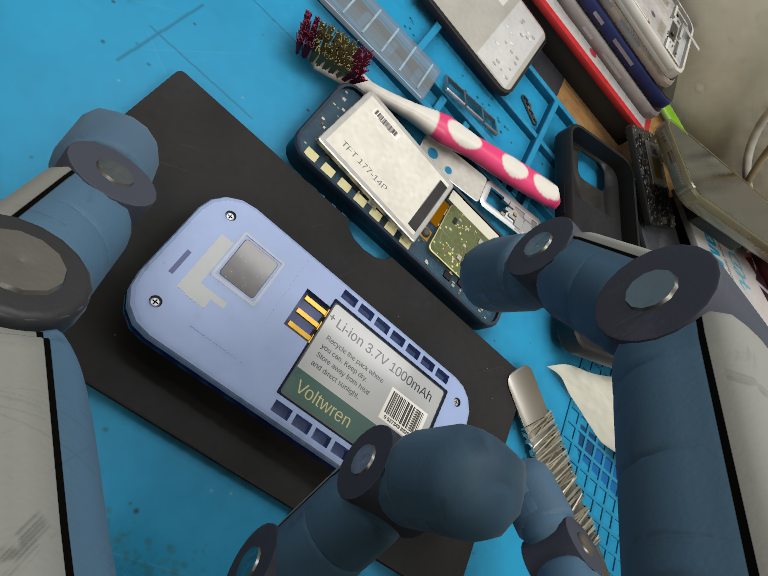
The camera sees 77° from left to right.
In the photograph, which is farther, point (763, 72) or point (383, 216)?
point (763, 72)

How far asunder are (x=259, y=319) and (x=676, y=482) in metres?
0.112

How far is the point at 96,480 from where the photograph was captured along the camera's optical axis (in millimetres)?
51

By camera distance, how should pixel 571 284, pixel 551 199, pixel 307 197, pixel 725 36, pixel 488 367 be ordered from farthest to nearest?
pixel 725 36 → pixel 551 199 → pixel 488 367 → pixel 307 197 → pixel 571 284

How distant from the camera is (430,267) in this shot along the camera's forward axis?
19.5 centimetres

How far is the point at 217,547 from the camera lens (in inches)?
5.30

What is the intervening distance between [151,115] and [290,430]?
104 mm

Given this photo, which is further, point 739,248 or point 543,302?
point 739,248

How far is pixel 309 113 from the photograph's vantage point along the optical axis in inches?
7.41

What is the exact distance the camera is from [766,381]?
0.054 metres

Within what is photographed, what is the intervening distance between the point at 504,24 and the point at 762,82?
0.731ft

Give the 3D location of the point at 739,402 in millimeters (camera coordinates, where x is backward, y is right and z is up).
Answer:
(-51, 37, -12)

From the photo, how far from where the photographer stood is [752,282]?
33.6 centimetres

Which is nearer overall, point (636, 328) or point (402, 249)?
point (636, 328)

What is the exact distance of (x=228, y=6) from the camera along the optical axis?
179 mm

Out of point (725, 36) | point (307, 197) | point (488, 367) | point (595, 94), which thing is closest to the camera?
point (307, 197)

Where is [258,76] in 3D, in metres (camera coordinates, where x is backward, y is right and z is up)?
(-0.179, -0.046, 0.078)

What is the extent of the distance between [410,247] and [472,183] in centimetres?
5.8

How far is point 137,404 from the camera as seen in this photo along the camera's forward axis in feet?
0.422

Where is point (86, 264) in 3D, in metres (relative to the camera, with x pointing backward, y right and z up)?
(-0.071, -0.043, 0.003)

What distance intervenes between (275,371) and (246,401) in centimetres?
1.1

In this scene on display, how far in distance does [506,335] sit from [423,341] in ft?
0.171

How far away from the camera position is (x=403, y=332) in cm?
18.4
